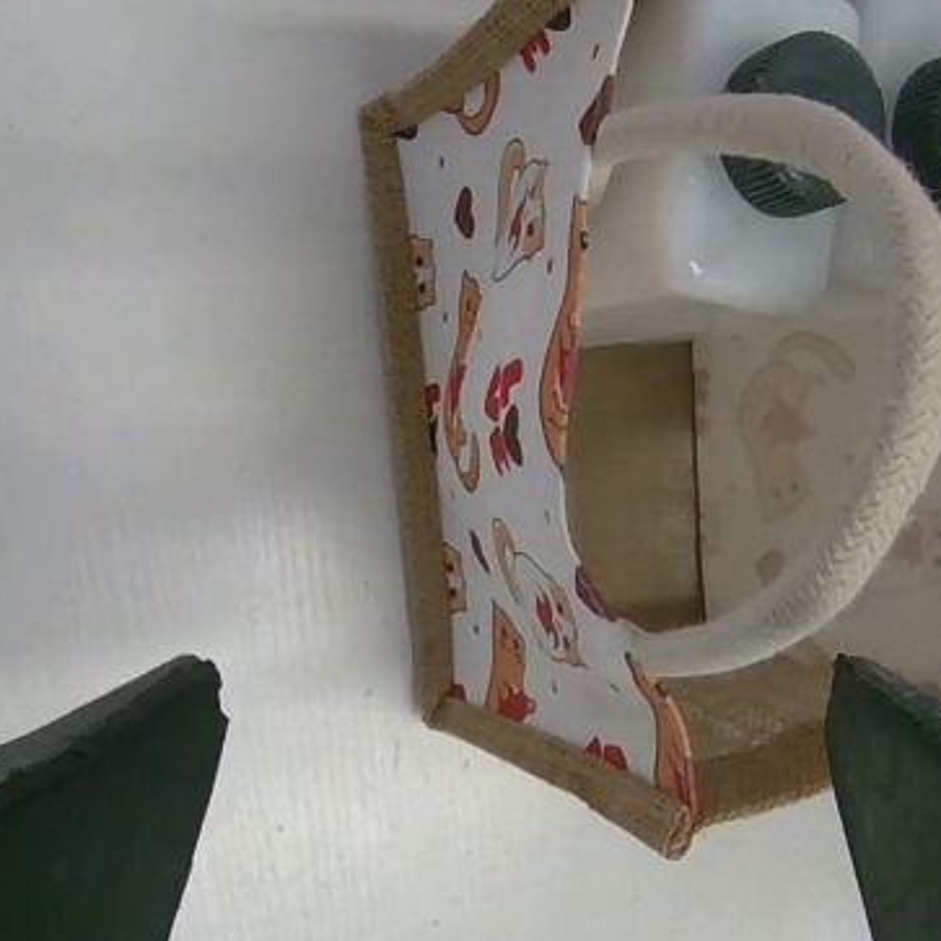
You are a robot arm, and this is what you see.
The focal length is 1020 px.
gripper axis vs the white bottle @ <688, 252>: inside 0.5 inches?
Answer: no
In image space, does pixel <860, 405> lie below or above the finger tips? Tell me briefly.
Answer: Pixel <860, 405> appears above the finger tips in the camera image.
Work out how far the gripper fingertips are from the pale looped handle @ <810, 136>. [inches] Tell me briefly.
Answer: Right now, the pale looped handle @ <810, 136> is 3.6 inches from the gripper tips.
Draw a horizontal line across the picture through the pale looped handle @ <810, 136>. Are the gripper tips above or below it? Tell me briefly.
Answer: In the picture, the gripper tips are below the pale looped handle @ <810, 136>.
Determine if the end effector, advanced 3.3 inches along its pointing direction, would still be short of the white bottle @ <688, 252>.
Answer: yes
